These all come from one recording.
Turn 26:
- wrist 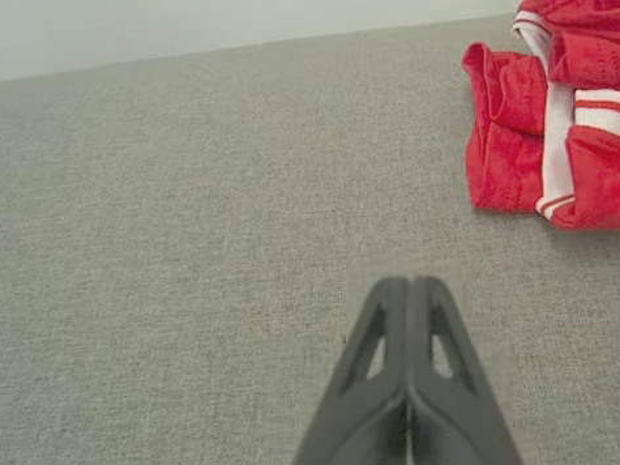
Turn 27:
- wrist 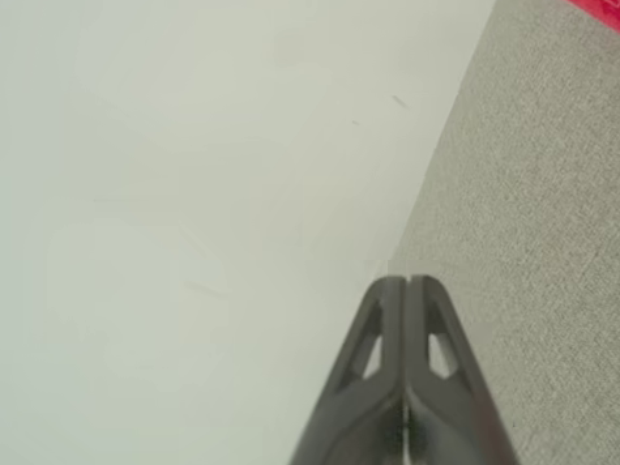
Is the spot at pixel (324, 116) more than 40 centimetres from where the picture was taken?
yes

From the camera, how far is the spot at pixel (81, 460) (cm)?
~84.1 centimetres

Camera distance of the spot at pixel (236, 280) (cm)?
~69.4 centimetres

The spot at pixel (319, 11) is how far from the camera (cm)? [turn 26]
~62.1 centimetres

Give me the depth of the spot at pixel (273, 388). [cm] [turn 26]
~22.5 centimetres

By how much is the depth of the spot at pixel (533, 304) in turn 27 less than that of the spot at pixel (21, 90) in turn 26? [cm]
22.9 centimetres

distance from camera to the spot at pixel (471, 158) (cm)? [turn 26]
~28.4 centimetres

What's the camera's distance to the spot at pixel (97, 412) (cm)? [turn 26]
~23.4 centimetres

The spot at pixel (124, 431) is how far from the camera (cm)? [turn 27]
~81.5 centimetres

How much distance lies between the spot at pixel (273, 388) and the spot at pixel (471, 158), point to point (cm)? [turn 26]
~13.5 centimetres

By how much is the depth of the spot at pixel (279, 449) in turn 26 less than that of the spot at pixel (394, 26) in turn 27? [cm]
34.1 centimetres

